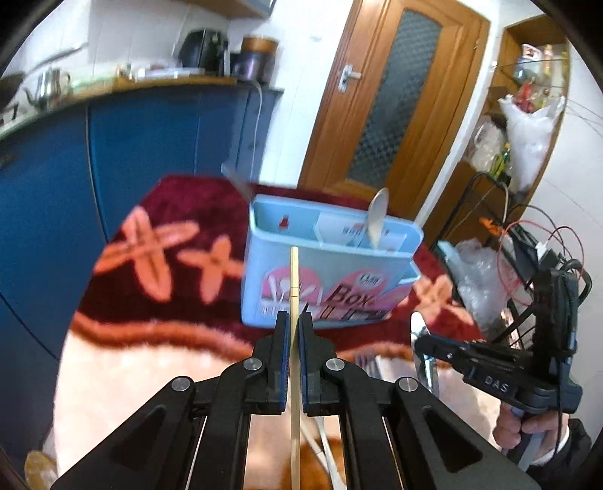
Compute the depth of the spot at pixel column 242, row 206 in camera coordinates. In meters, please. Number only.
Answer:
0.387
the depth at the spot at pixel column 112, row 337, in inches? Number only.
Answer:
6.6
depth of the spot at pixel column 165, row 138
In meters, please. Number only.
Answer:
0.601
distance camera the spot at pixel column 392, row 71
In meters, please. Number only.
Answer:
0.926
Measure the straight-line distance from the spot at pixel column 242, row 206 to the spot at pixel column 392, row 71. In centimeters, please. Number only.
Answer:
129.1
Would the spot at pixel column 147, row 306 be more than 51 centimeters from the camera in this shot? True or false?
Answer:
False
